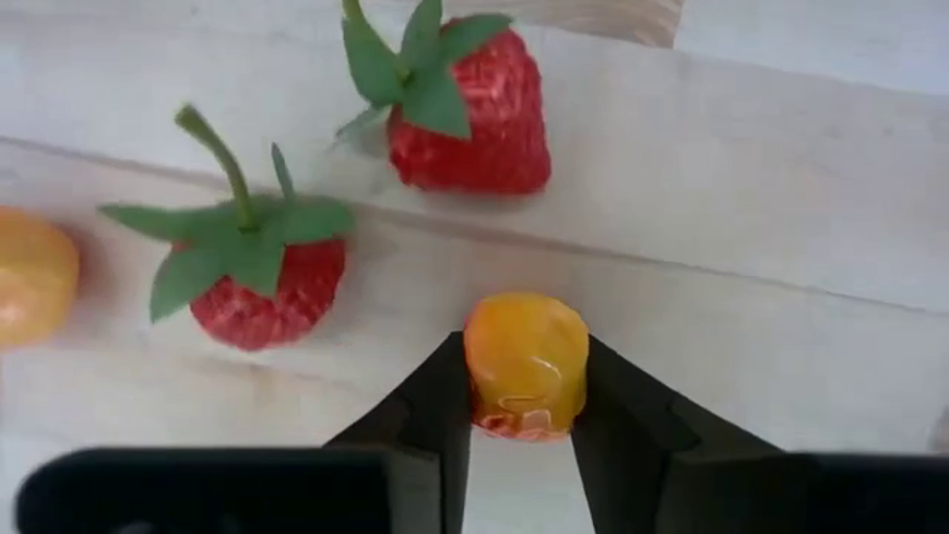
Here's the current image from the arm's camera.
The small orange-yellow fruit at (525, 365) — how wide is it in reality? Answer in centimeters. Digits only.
2.2
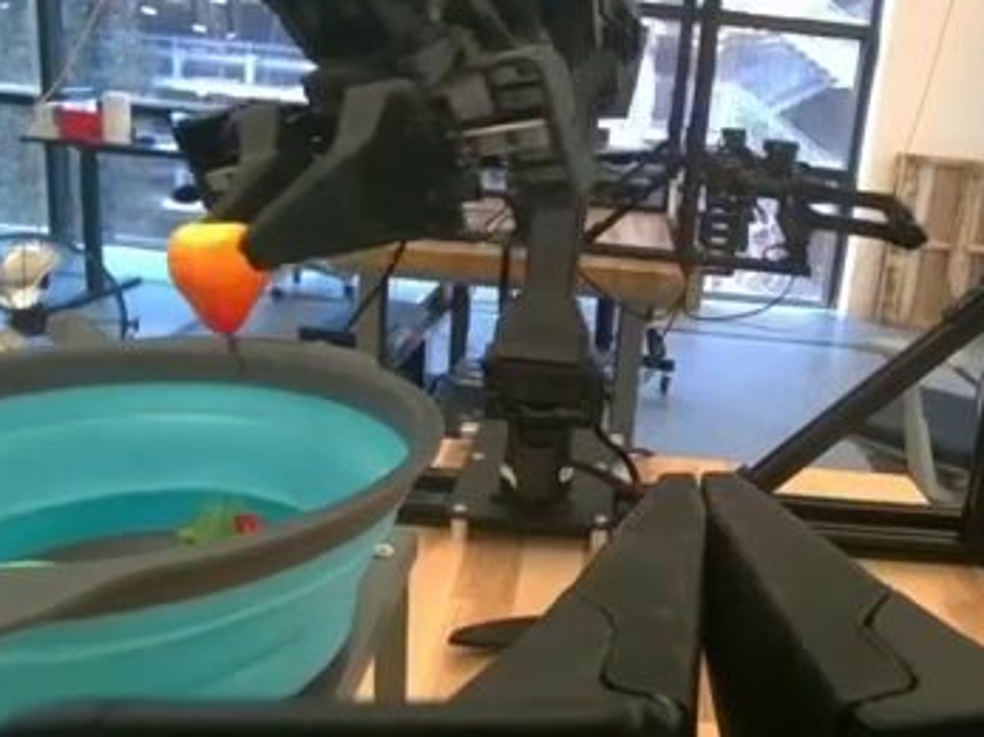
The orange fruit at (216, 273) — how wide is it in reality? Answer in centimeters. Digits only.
2.3
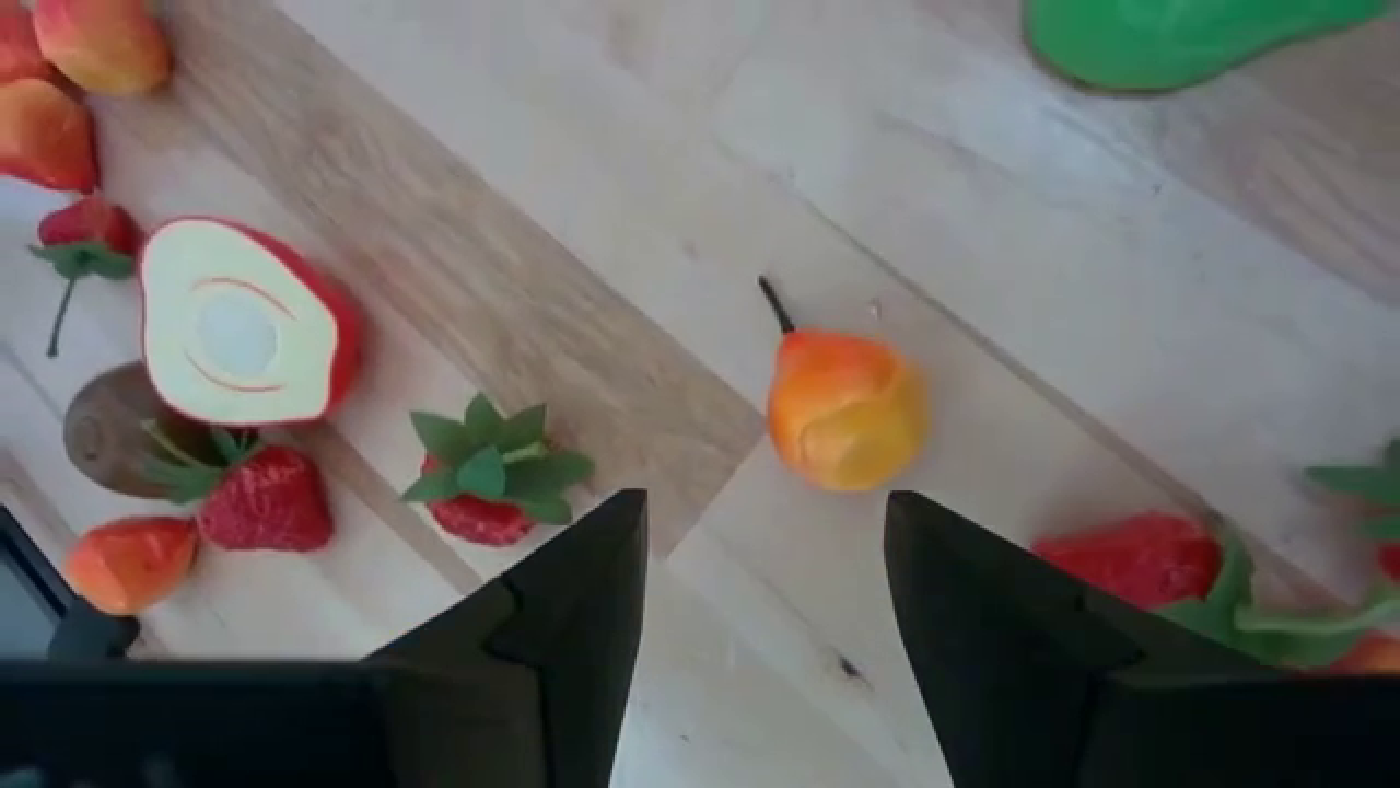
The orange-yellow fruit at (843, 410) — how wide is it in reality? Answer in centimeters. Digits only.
3.1
